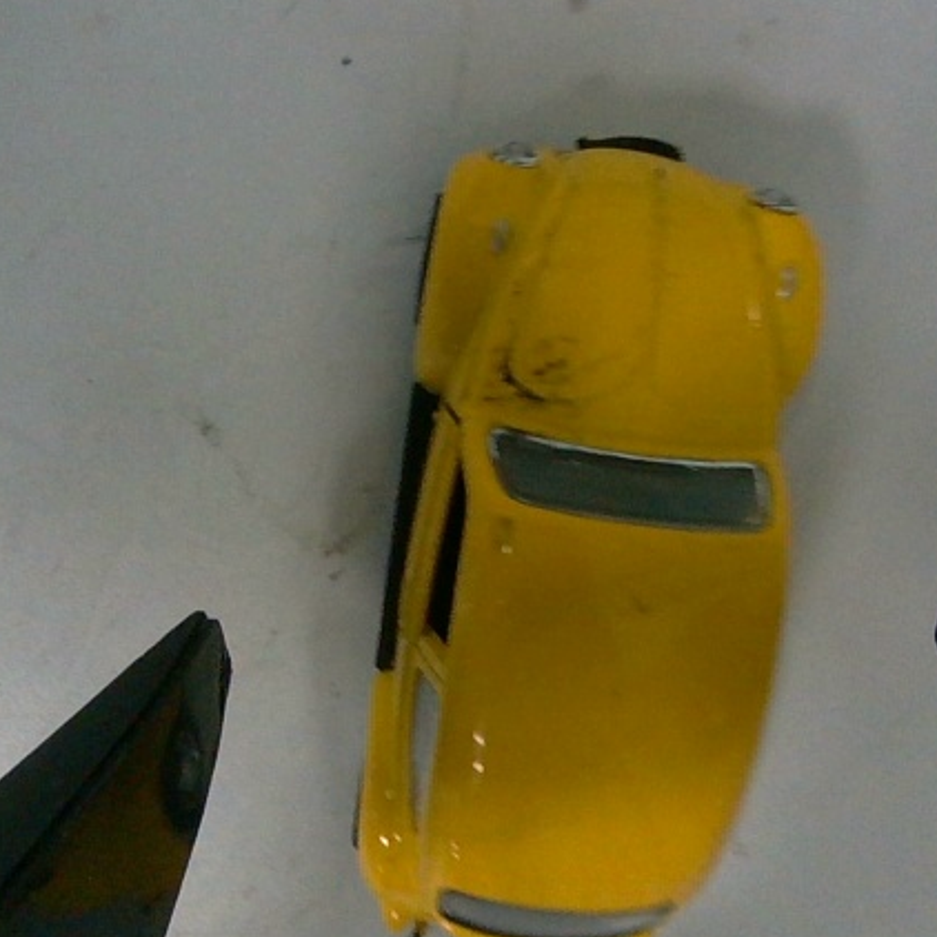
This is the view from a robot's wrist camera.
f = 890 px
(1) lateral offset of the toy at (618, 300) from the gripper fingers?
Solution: Probably 0.3 in to the right.
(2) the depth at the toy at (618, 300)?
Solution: Roughly 3.6 in from the viewpoint.
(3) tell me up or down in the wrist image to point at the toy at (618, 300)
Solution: Up, in the camera frame.
